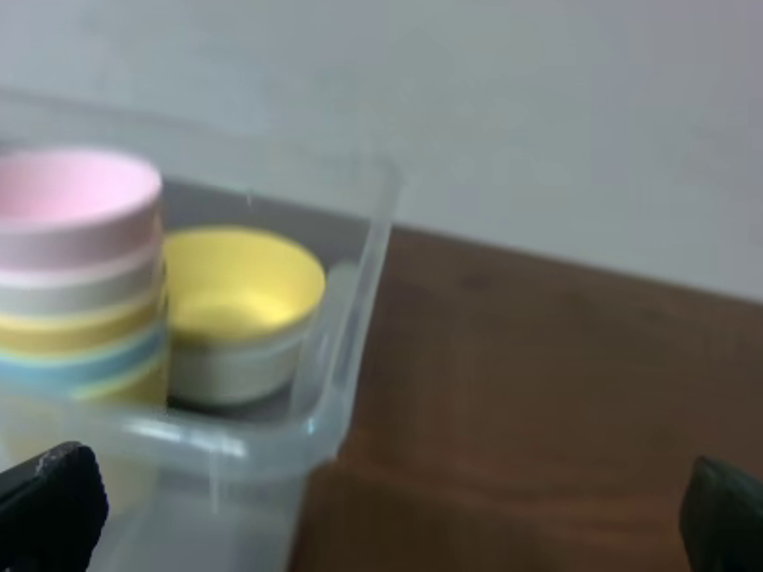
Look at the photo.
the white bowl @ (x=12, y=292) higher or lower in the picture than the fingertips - Higher
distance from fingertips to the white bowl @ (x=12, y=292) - 158 mm
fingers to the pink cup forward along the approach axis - 150 mm
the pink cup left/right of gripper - Left
